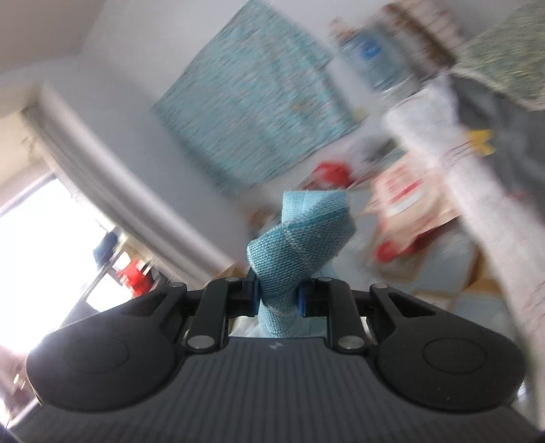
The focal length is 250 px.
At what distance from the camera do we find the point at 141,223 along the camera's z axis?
1.65m

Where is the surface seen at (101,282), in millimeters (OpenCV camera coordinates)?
(-1952, 801, 2247)

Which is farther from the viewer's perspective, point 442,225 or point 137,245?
point 137,245

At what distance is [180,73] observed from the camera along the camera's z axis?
1.72 meters

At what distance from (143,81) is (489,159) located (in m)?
2.34

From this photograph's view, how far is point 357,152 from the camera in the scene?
5.651 ft

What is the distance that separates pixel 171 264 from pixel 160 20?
198.3cm

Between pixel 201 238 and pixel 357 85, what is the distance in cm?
152.2

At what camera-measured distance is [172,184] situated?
1.79m

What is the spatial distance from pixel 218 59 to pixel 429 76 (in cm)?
147.2

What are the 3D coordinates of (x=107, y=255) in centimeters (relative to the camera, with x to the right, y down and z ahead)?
(-174.6, 46.3, 216.0)

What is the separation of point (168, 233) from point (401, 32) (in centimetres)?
212.4

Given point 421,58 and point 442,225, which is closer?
point 442,225

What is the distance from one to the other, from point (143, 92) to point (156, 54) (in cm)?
36.8

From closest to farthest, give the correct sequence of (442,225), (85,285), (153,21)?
1. (442,225)
2. (153,21)
3. (85,285)

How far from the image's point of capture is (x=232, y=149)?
75.99 inches

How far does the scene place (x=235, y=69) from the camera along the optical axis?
1.60 meters

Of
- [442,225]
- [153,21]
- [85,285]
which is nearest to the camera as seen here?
[442,225]

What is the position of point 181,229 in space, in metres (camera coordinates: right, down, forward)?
(-0.675, 0.132, 1.702)

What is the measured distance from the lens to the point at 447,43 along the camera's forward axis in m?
1.07

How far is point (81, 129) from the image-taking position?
144.2 cm

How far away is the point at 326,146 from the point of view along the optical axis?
180.0 centimetres

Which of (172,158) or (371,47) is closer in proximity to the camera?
(371,47)
